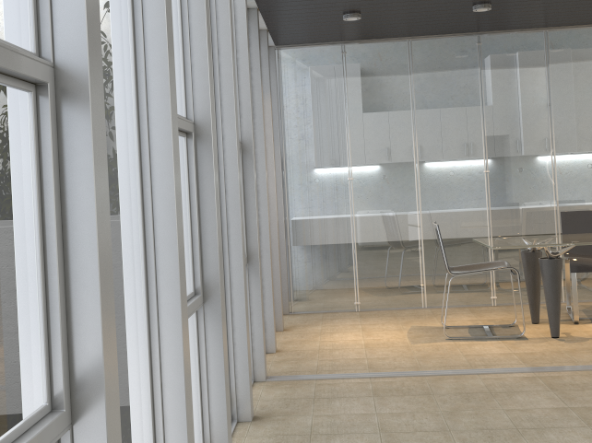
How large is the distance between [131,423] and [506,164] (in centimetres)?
627

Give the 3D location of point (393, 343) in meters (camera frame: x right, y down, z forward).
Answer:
(0.77, 0.96, 6.60)

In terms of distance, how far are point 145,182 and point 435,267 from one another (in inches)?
229

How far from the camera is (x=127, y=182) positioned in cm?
256

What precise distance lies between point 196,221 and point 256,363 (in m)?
2.14

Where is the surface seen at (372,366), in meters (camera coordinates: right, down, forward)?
(0.53, 1.01, 5.83)

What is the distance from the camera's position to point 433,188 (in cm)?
816

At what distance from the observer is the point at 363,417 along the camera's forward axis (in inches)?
181

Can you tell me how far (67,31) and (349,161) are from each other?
643 cm

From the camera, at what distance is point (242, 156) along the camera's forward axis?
17.9 feet

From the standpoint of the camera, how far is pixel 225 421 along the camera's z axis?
369 cm

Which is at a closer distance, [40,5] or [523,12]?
[40,5]

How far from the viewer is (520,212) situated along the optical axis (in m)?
8.11

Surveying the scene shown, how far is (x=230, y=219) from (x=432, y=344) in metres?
2.56

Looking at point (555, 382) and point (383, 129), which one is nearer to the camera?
point (555, 382)

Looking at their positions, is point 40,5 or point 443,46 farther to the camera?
point 443,46

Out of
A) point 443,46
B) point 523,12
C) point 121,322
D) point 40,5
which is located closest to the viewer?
point 40,5

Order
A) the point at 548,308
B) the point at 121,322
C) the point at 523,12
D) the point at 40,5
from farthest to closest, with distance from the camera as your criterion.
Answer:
the point at 523,12 > the point at 548,308 > the point at 121,322 > the point at 40,5

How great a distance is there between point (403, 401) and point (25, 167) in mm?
3596

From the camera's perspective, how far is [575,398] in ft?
15.7

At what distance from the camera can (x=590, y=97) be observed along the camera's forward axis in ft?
26.3

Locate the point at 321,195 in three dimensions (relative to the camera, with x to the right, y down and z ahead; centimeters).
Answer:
(25, -26, 819)

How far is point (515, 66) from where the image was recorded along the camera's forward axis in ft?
26.4
